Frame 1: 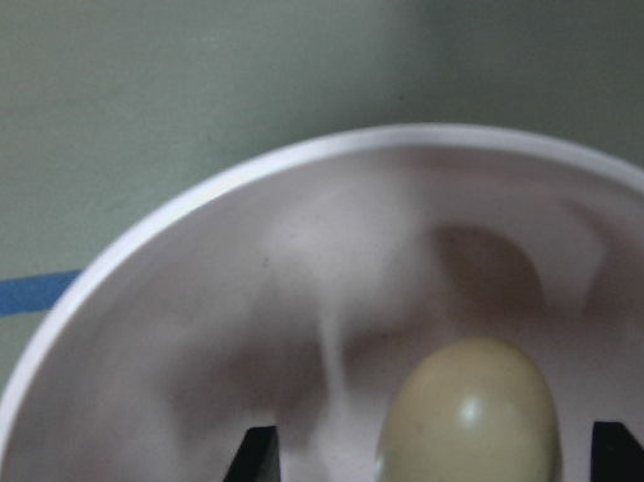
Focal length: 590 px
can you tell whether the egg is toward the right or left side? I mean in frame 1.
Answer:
Right
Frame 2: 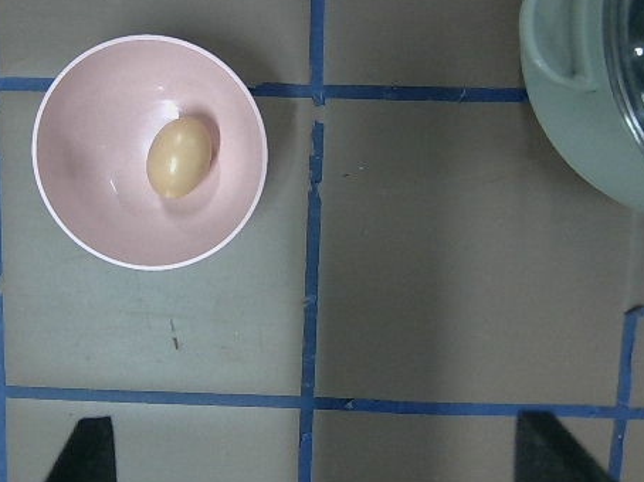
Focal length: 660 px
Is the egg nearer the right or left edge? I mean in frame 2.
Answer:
Left
